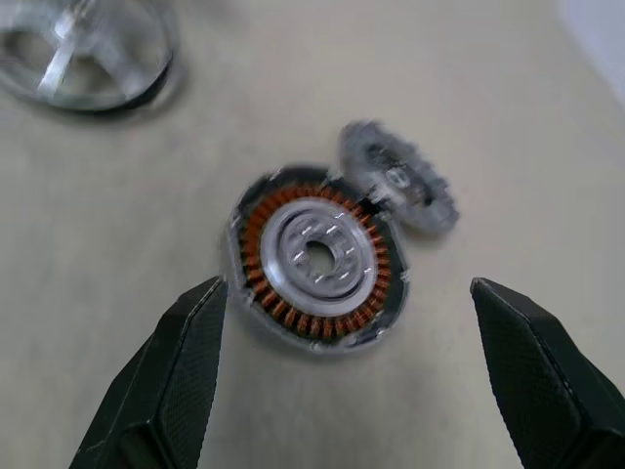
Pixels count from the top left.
**Question:** In this picture, how far from the camera is point (339, 397)? I need it in centimeters. Leave out the unit.
**Answer:** 15.7

**Question:** Quick one: point (194, 142) nearer the lens than point (130, 302)? Answer yes or no.
**Answer:** no

**Question:** I'd like the distance from the camera to point (337, 440). I need it in centimeters. Leave out the unit.
**Answer:** 14.7

**Question:** How much distance separates the camera from point (344, 152)? I need it in centimeters. Leave out the unit.
**Answer:** 21.8

**Question:** Check whether the distance from the camera to point (283, 361) is below 23 centimeters. Answer yes or no.
**Answer:** yes

**Question:** What is the distance between the camera and point (512, 408)? I need it in centimeters. Leave out the unit.
**Answer:** 8.2

**Question:** Give the 3D distance separating point (337, 440) and point (194, 142). I need it in centimeters. Leave out the unit.
**Answer:** 14.4

